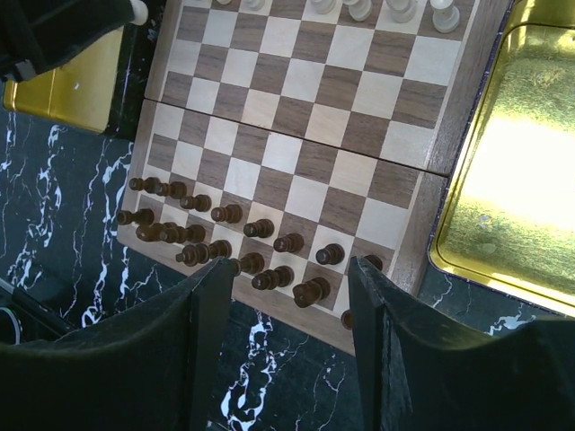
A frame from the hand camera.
* **the gold tray located at <562, 226> distance from viewpoint (millimeters):** 250
* **the gold tray located at <562, 226> side-to-side offset (millimeters; use signs: + is left):** -173
